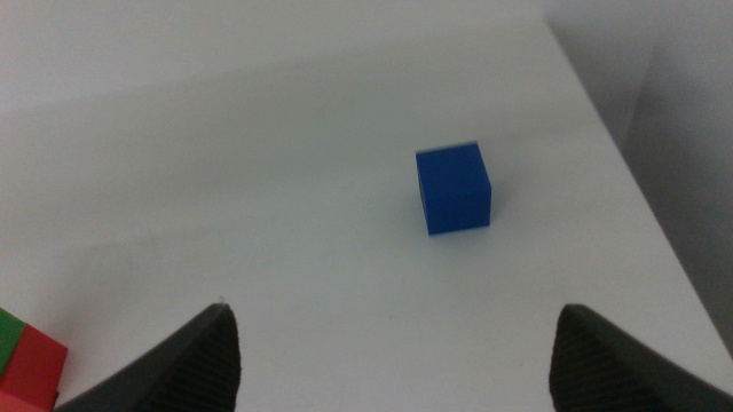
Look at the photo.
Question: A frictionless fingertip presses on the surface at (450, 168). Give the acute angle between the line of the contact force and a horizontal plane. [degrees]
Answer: 87

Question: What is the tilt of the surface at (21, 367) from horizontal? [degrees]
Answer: 90

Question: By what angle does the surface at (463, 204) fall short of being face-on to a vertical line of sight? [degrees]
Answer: 83

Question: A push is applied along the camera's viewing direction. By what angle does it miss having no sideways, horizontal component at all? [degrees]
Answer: 38

